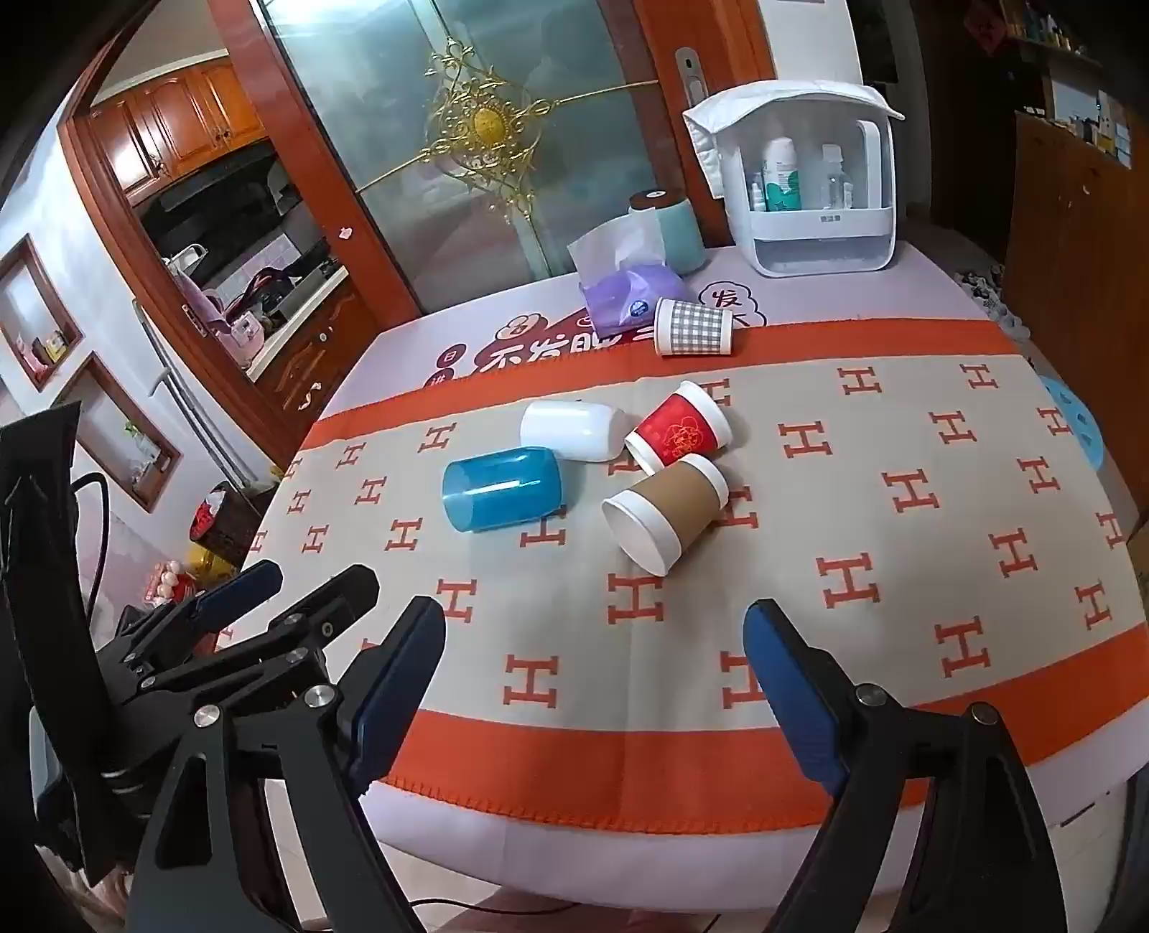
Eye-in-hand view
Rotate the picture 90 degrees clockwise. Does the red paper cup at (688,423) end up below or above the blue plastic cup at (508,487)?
below
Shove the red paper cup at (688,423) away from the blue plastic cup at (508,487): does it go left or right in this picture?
right
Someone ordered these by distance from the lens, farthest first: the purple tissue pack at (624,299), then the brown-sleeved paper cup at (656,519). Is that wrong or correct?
correct
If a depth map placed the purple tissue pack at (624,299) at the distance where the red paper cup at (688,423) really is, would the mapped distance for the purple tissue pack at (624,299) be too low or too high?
too low
